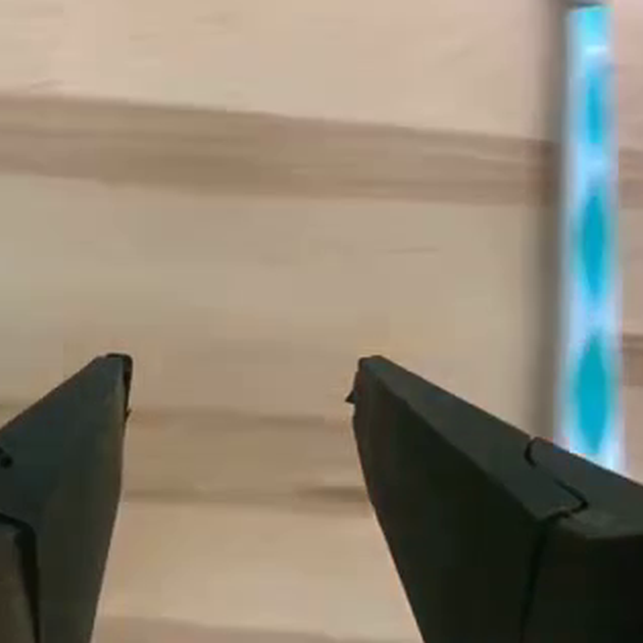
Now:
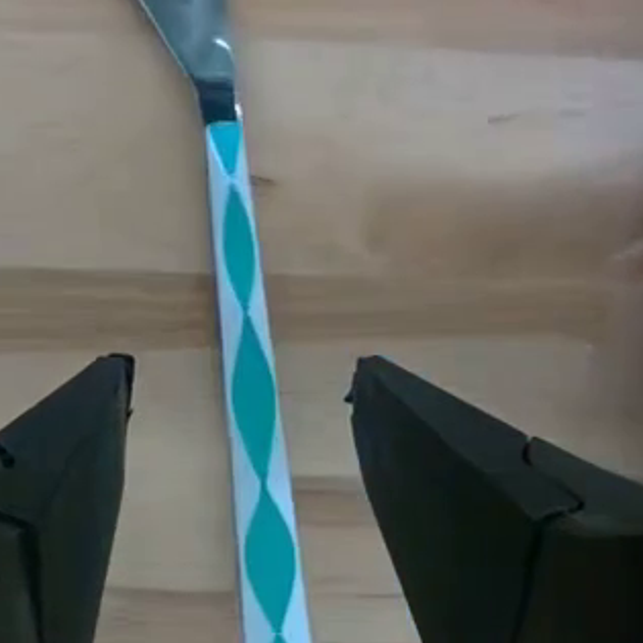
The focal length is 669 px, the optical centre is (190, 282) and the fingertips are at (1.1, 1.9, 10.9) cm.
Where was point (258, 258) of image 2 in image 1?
[613, 137]
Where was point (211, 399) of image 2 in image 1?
[537, 255]
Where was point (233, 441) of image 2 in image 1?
[569, 294]
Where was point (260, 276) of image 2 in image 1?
[613, 152]
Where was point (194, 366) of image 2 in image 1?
[526, 222]
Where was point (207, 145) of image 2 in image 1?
[568, 38]
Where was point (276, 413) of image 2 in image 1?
[611, 273]
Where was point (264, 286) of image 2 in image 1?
[616, 160]
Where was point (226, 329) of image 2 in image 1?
[569, 193]
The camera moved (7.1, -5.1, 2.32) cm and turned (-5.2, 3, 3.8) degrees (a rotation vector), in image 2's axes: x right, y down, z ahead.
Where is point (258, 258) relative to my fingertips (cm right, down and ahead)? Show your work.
In image 1: (613, 137)
Lens distortion: small
Corrected for the turn = (613, 137) rotated by (5.2, -3, -3.8) degrees = (563, 51)
Shift in x = 563 − 258 = 305 px
Pixels from centre = 563 − 190 = 373 px
Depth = (focal length × move right − pixels from centre × move ahead) / shift = (669 × 7.1 − 373 × 2.32) / 305 = (4749.9 − 865.36) / 305 = 3884.54 / 305 = 12.7 cm
Right of the camera = (x − centre x) × depth / focal length = (258 − 190) × 12.7 / 669 = 1.3 cm
Down from the camera = (y − centre y) × depth / focal length = (258 − 282) × 12.7 / 669 = -0.5 cm
Offset = (right, down, depth) − fingertips = (1.3, -0.5, 12.7) − (1.1, 1.9, 10.9) = (0.2, -2.4, 1.8) cm
Would closing now pinch that exact spot? no
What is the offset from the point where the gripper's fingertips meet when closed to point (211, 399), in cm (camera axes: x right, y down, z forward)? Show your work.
In image 1: (537, 255)
Lens distortion: small
Corrected for the turn = (537, 255) rotated by (5.2, -3, -3.8) degrees = (492, 174)
Shift in x = 492 − 211 = 281 px
Pixels from centre = 492 − 190 = 302 px
Depth = (focal length × move right − pixels from centre × move ahead) / shift = (669 × 7.1 − 302 × 2.32) / 281 = (4749.9 − 700.64) / 281 = 4049.26 / 281 = 14.4 cm
Right of the camera = (x − centre x) × depth / focal length = (211 − 190) × 14.4 / 669 = 0.5 cm
Down from the camera = (y − centre y) × depth / focal length = (399 − 282) × 14.4 / 669 = 2.5 cm
Offset = (right, down, depth) − fingertips = (0.5, 2.5, 14.4) − (1.1, 1.9, 10.9) = (-0.6, 0.6, 3.5) cm
Would closing now pinch that exact spot? no
